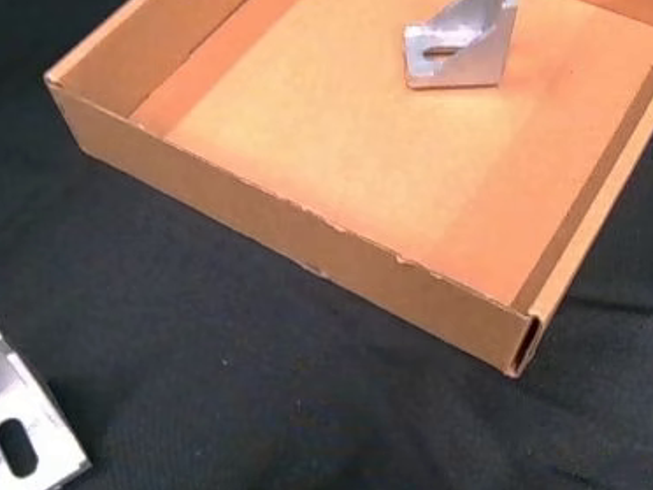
**point (520, 7) vs point (246, 206), which is further away
Use a full sentence.**
Of point (520, 7) and point (246, 206), the one with the larger depth is point (520, 7).

**Based on this photo, what's the distance between point (285, 111) and point (520, 7) (cm)? Use a full sentence.**
The real-world distance between point (285, 111) and point (520, 7) is approximately 12.9 cm.

**From point (360, 429), how far is point (248, 148) (cm)? Use a full sentence.**
Point (248, 148) lies at a distance from point (360, 429) of about 12.8 cm.

